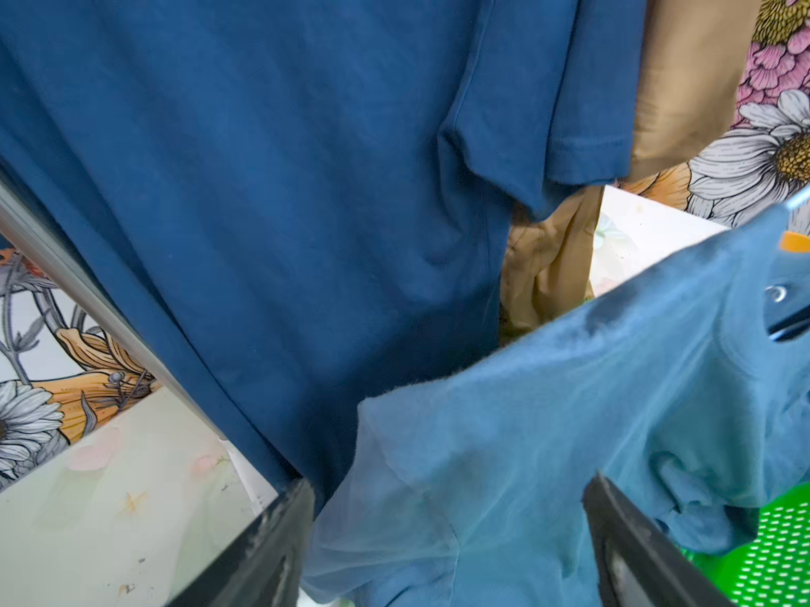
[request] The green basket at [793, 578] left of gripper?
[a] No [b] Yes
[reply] a
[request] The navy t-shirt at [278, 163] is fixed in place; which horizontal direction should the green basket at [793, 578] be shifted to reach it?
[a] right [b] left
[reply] b
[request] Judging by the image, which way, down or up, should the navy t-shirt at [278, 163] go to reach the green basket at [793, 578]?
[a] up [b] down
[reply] b
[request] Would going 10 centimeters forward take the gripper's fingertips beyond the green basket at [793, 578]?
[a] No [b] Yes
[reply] b
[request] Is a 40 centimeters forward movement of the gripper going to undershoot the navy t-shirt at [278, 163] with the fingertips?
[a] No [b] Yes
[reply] a
